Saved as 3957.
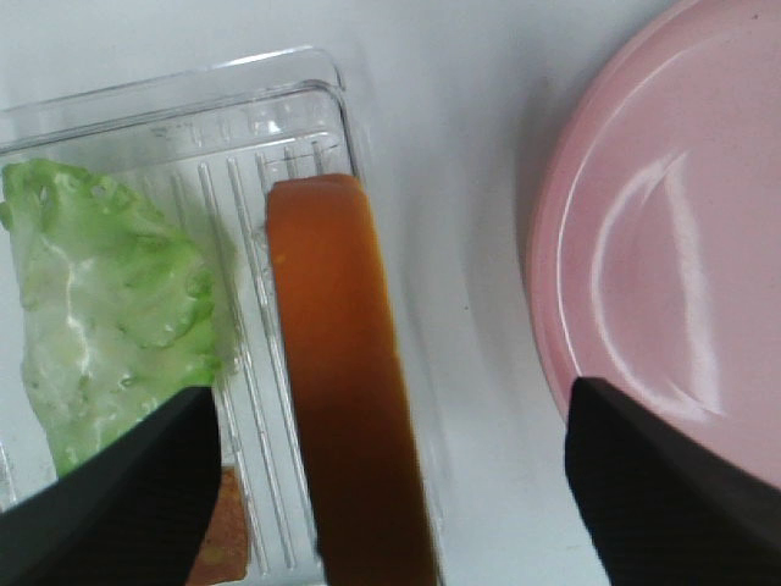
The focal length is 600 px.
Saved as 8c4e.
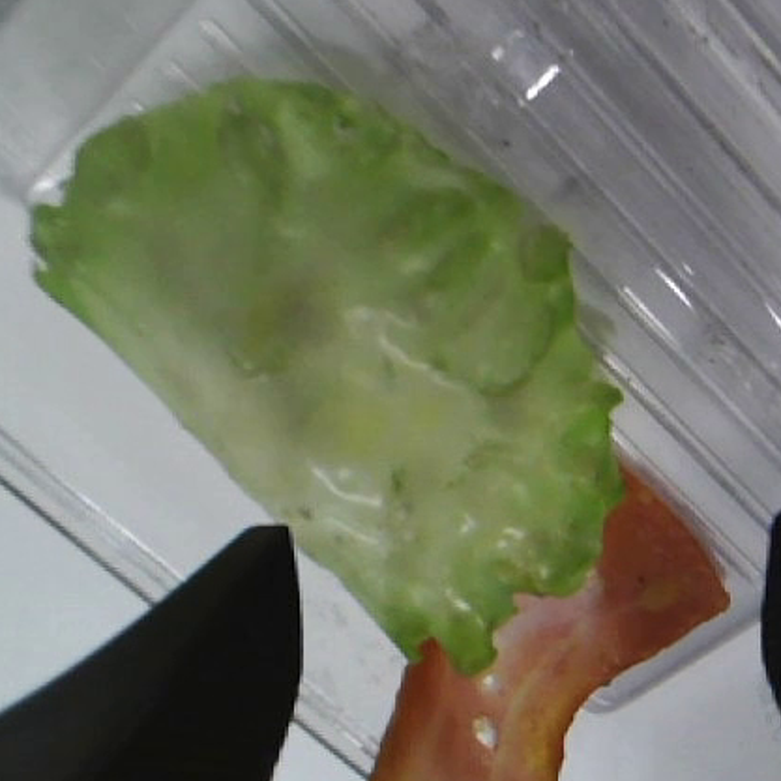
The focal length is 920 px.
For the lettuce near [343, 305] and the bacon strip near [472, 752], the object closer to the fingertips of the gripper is the lettuce.
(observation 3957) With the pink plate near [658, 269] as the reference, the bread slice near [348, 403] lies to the left in the picture.
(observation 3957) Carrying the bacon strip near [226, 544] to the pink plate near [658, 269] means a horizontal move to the right in the frame.
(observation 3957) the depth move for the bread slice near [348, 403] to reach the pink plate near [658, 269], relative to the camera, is farther
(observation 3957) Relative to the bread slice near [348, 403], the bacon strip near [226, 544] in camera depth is farther.
